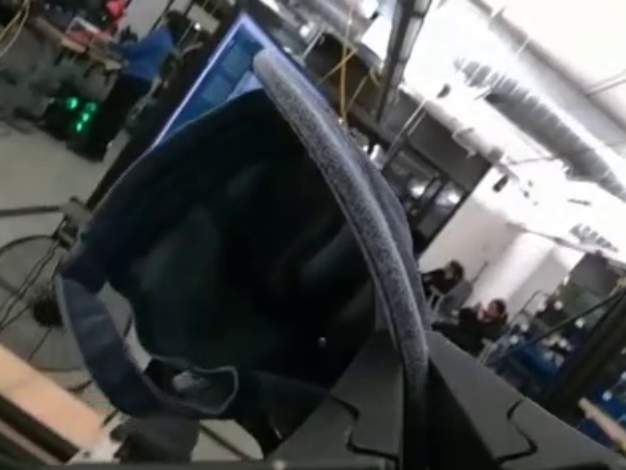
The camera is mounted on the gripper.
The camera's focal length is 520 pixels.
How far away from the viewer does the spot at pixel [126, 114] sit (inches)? It's 198.7 in away.
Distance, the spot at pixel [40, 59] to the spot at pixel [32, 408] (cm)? Best guess: 469.0 cm.
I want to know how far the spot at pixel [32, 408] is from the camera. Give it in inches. Maybe 30.1 in.
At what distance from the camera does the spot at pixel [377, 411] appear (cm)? 6.9 cm or so.
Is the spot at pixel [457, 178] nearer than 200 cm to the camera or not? No.
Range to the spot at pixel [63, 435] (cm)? I'd estimate 74.9 cm.
